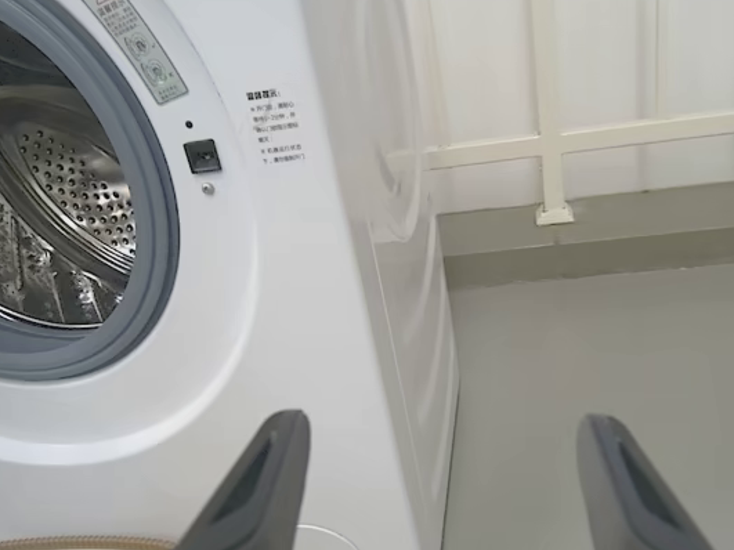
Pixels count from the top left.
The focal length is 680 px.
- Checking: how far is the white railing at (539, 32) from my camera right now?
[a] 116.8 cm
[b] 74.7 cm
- [a]
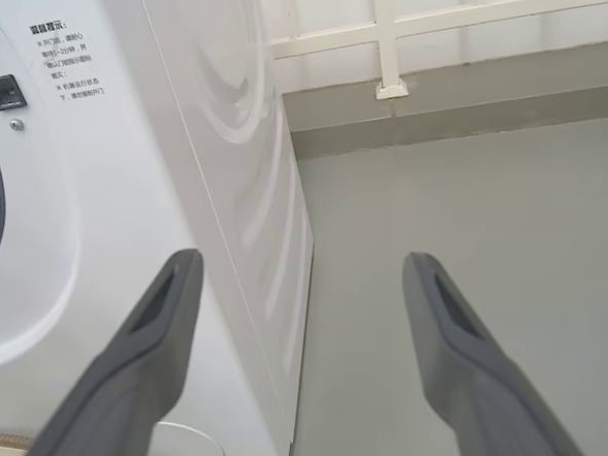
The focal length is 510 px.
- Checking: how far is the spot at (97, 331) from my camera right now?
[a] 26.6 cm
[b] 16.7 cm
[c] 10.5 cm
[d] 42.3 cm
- [d]
